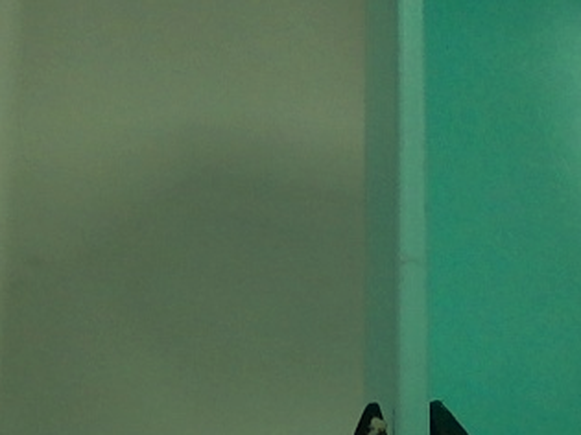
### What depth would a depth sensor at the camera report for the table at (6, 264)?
0.310 m.

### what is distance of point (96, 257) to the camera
0.312 m.

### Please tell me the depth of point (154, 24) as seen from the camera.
0.356 m.

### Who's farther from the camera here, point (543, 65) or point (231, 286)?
Point (231, 286).

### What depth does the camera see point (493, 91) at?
0.207 m.

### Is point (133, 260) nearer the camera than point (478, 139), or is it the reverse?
Point (478, 139).

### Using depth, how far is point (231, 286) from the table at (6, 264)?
0.091 m.

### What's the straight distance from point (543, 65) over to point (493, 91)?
0.017 m.

